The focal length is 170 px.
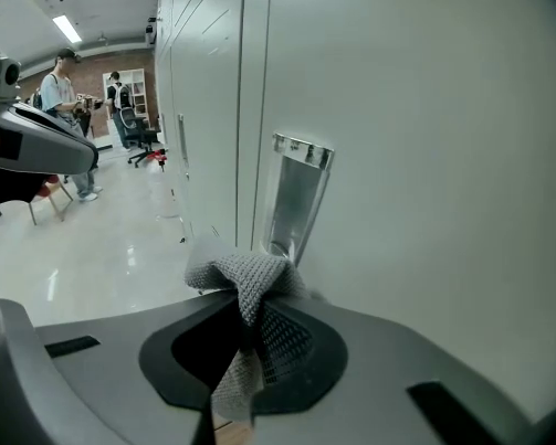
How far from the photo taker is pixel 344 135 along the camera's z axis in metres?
0.07

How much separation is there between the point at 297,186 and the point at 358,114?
50 mm

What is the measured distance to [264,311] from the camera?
86 mm

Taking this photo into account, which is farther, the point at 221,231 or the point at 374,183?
the point at 221,231

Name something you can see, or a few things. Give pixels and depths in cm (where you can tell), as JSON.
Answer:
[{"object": "grey cloth", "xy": [245, 277], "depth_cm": 9.2}, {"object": "locker door", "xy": [432, 120]}]

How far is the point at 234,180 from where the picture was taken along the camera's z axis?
0.507 feet

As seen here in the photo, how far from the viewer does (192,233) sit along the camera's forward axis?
49.4 centimetres

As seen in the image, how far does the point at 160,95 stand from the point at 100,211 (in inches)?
56.87

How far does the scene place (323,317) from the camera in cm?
7.1

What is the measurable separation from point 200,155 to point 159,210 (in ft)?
3.88

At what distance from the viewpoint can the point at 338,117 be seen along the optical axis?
0.06 metres

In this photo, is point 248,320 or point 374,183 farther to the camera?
point 248,320

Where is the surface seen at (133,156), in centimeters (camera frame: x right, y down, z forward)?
(-253.7, -114.2, 214.9)

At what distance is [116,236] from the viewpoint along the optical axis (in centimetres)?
86.1

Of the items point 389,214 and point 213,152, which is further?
point 213,152

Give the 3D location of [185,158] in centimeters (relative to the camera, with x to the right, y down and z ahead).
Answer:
(-19.0, -13.1, 29.5)

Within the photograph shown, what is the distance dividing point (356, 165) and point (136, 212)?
5.147 ft

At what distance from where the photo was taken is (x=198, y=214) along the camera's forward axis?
0.34m
